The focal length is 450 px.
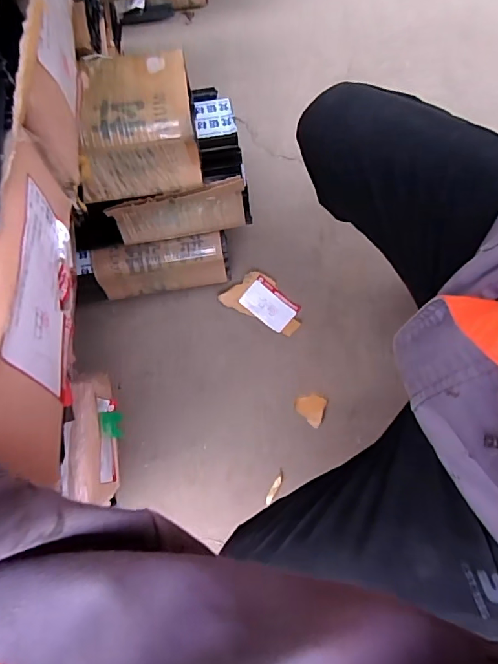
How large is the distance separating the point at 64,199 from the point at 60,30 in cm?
11.1

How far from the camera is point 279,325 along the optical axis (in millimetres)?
779

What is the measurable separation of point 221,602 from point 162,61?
1.757 feet

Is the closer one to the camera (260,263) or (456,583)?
(456,583)

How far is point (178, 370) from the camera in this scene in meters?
0.770

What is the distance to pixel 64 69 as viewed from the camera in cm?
28.0

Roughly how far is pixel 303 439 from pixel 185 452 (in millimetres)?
191

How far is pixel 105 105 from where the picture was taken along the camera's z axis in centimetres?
46.8

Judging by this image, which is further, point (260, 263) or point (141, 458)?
point (260, 263)

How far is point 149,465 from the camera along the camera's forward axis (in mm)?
720

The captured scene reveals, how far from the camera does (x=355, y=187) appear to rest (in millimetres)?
566

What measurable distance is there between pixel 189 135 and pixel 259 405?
448 millimetres

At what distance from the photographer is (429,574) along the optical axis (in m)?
0.381

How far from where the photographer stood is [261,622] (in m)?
0.125

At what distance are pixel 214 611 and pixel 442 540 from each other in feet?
1.111

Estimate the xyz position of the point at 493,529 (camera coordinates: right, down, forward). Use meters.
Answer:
(0.192, 0.154, 0.355)

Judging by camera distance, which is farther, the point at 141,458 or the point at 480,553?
the point at 141,458

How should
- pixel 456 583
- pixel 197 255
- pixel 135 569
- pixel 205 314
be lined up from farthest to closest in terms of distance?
pixel 205 314, pixel 197 255, pixel 456 583, pixel 135 569

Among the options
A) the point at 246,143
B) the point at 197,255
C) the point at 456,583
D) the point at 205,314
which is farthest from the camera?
the point at 246,143

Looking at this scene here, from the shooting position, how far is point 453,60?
2.977ft

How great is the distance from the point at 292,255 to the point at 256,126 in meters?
0.287

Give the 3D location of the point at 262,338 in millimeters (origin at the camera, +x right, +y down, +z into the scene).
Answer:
(23, 10, 779)

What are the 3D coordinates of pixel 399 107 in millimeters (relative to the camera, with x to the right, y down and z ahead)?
(180, -268, 512)
